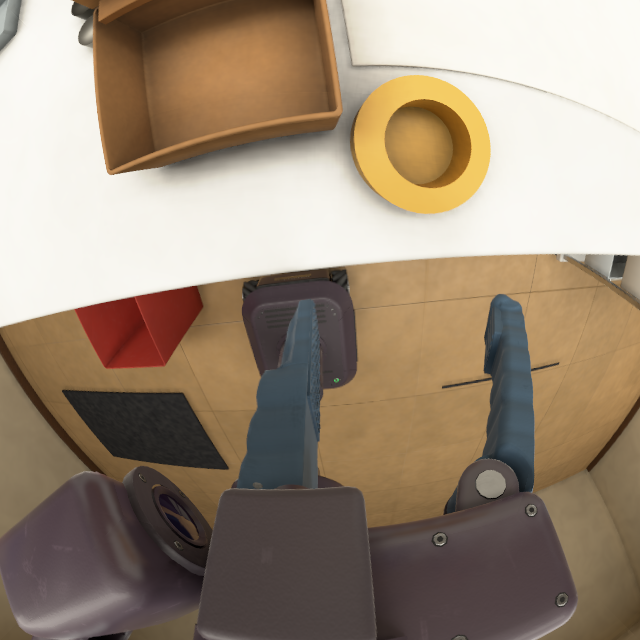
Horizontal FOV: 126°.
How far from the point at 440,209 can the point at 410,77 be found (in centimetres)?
8.6

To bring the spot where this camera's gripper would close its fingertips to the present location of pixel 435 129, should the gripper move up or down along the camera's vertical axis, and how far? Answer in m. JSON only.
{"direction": "up", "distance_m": 0.130}

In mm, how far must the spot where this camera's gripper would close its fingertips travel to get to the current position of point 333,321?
852

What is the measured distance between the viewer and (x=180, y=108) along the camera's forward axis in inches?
5.69

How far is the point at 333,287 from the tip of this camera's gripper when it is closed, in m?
0.831

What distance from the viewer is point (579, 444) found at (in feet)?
6.972

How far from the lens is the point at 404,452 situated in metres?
1.843

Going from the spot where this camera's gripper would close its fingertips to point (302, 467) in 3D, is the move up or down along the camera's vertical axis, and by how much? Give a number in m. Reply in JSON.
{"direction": "down", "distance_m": 0.048}

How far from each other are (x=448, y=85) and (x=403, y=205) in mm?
86

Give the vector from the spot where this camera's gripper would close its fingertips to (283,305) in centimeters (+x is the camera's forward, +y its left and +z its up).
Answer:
(81.7, 12.7, 5.2)

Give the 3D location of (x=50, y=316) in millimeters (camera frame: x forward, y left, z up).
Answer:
(1270, 1699, 22)

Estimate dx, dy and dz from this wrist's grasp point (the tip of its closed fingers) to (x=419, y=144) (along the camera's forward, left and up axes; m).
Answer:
(-0.040, -0.069, 0.119)

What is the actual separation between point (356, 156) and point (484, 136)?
0.085 meters

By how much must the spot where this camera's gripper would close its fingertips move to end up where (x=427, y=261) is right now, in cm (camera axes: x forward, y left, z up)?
(93.3, -45.0, 24.4)

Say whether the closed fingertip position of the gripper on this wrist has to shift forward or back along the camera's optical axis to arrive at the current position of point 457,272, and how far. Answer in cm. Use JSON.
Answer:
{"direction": "forward", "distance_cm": 95.5}

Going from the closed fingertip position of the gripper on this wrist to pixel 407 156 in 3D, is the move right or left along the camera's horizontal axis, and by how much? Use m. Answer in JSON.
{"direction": "right", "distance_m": 0.061}

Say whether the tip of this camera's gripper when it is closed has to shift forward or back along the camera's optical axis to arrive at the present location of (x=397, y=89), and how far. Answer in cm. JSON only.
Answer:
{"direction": "back", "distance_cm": 7.8}

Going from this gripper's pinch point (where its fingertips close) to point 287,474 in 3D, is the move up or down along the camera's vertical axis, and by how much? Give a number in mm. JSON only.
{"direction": "down", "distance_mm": 49}

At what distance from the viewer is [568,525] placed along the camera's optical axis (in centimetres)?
207.4

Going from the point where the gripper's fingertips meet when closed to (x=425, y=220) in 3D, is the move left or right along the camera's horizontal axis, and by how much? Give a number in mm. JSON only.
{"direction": "right", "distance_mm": 78}
